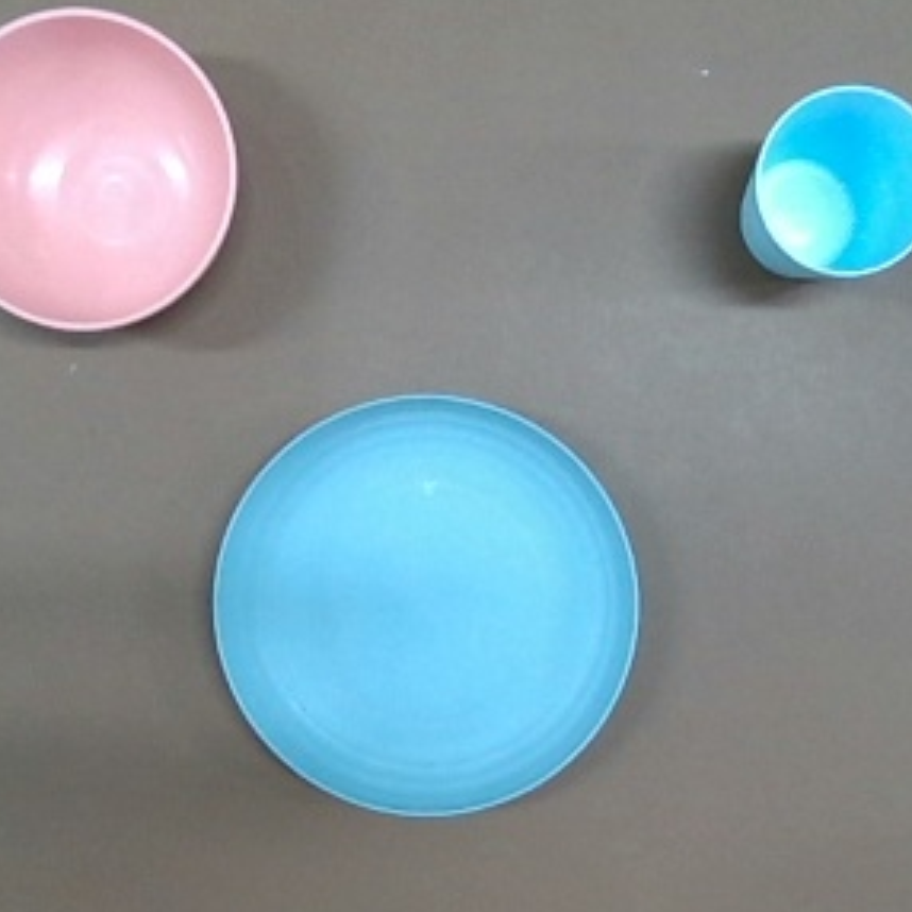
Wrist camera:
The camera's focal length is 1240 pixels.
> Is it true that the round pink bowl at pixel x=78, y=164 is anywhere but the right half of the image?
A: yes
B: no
A
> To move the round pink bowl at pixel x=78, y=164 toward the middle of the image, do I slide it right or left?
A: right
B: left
A
